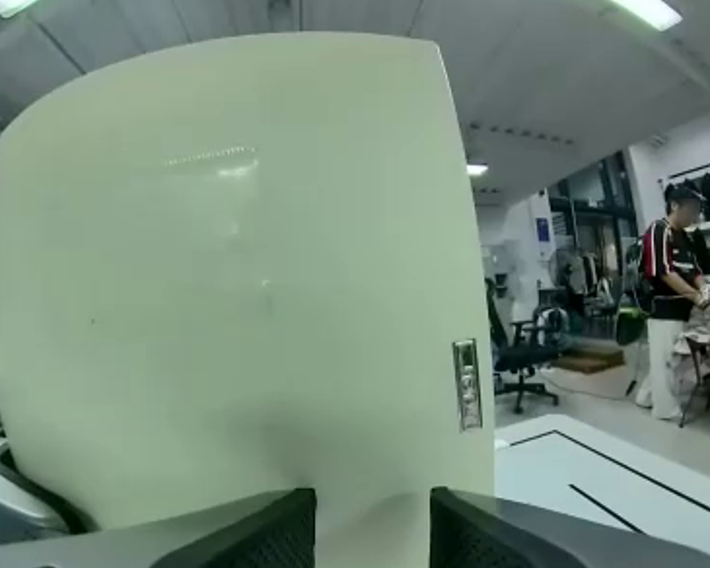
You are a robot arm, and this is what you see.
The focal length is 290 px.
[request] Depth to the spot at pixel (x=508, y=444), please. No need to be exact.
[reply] 1 foot
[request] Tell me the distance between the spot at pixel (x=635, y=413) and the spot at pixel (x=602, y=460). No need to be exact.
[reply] 8 feet
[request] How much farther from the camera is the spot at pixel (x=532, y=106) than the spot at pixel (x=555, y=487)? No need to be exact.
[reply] 8 feet
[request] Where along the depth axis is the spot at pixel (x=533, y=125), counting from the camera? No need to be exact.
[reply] 10 feet
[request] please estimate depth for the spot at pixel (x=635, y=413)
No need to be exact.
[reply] 5 feet
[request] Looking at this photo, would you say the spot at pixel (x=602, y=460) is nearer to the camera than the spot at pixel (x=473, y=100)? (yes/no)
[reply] yes
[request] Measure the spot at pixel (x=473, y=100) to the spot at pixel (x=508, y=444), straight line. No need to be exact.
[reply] 10 feet
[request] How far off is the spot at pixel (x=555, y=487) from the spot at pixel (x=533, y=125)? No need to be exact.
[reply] 13 feet
